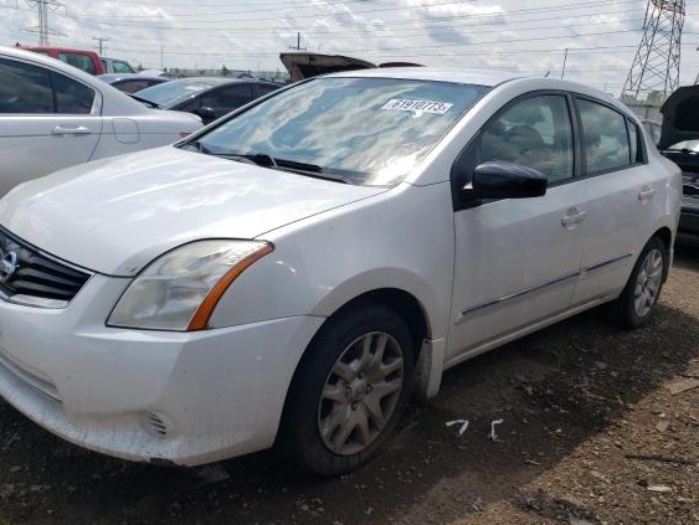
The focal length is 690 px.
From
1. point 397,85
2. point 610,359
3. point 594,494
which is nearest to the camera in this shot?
point 594,494

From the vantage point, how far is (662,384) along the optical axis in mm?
3914

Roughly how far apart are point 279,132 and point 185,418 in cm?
172

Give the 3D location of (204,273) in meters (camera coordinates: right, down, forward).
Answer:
(-0.46, 0.04, 2.17)

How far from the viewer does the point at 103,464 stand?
262 cm

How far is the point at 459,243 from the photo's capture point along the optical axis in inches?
113

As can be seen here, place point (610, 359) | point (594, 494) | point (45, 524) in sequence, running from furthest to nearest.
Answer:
1. point (610, 359)
2. point (594, 494)
3. point (45, 524)

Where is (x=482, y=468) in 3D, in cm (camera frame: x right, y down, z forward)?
(55, 85, 287)

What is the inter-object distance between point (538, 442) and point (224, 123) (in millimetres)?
2316

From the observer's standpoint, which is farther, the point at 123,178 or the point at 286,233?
the point at 123,178

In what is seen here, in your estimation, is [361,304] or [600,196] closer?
[361,304]

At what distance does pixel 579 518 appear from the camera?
8.57ft

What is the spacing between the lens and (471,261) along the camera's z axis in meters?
2.94

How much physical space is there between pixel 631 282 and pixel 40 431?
351 cm

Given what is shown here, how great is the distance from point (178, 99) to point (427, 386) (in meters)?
6.60

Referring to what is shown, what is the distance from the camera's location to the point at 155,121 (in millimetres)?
5388

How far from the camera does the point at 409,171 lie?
283cm

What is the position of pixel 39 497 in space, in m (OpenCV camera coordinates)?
(-1.09, 0.83, 2.41)

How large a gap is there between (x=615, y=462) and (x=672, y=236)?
226 cm

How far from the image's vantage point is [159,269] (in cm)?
218

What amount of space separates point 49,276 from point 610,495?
228cm

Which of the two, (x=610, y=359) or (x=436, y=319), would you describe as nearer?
(x=436, y=319)

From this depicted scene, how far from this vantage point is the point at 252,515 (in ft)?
7.95
